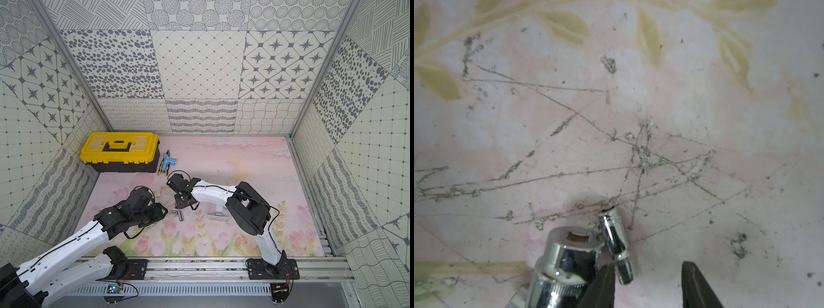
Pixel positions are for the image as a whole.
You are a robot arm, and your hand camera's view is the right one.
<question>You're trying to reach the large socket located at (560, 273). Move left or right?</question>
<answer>Going by the photo, left.</answer>
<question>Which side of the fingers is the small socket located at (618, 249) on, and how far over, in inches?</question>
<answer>It's 0.6 inches to the left.</answer>
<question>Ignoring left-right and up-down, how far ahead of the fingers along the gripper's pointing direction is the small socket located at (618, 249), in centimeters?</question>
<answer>Approximately 1.1 centimeters.</answer>
